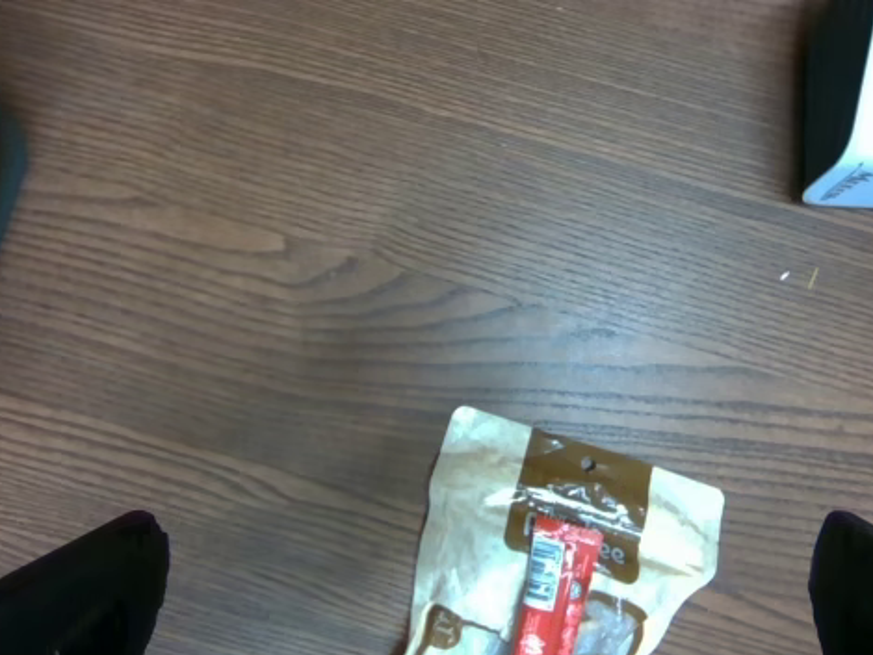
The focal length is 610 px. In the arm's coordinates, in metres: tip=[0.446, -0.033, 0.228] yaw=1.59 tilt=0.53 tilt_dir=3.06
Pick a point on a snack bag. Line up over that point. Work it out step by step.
Snack bag: pixel (517, 474)
Spot straight below the gripper: (454, 428)
Error right in the picture ≈ 0.034 m
Error up in the picture ≈ -0.023 m
Picture right, in the arm's axes = (cos(yaw), sin(yaw)) = (cos(1.59), sin(1.59)) = (-0.019, 1.000)
Picture up, in the arm's axes = (-sin(yaw), cos(yaw)) = (-1.000, -0.019)
Move = error right * picture right + error up * picture up = 0.034 * (-0.019, 1.000) + (-0.023) * (-1.000, -0.019) = (0.022, 0.034) m
New position = tip + move = (0.446, -0.033) + (0.022, 0.034) = (0.468, 0.001) m
Distance to move = sqrt(0.022^2 + 0.034^2) = 0.040 m
Lined up before moving (within 0.02 m)? 0.040 >= 0.02, so no
